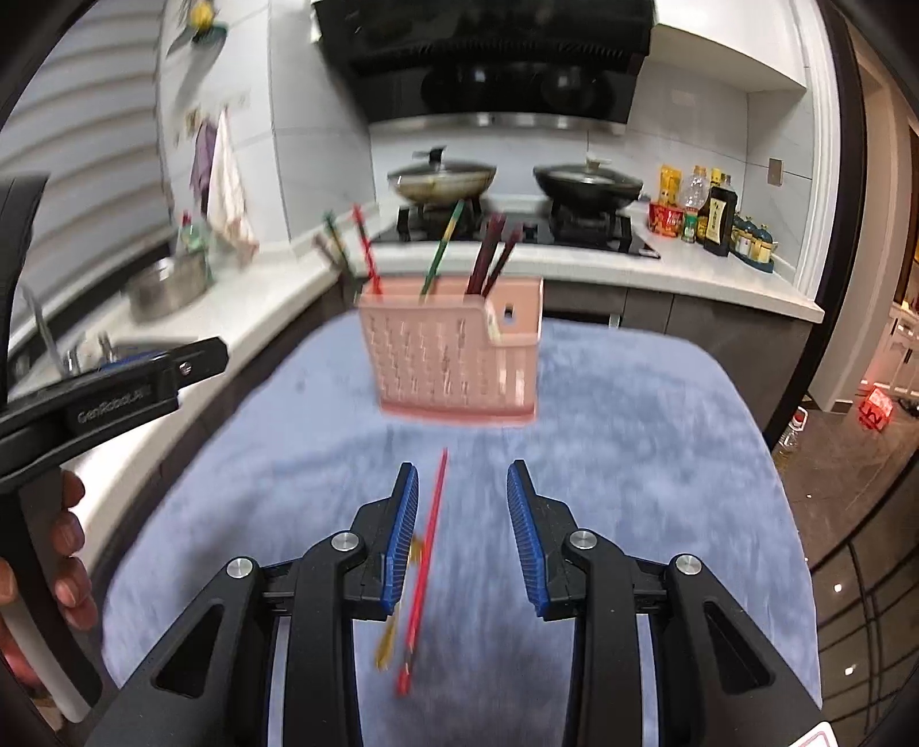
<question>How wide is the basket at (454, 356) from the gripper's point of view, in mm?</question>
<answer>It's about 180 millimetres across.</answer>
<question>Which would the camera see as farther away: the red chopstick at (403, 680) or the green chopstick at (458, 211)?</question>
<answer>The green chopstick lies farther out.</answer>
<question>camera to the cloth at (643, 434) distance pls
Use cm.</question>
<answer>That's 35.3 centimetres.</answer>
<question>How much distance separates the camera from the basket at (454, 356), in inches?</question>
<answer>Depth: 13.9 inches.</answer>
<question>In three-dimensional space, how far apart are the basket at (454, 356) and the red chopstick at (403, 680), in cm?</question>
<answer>Around 29.1 centimetres, point to point.</answer>
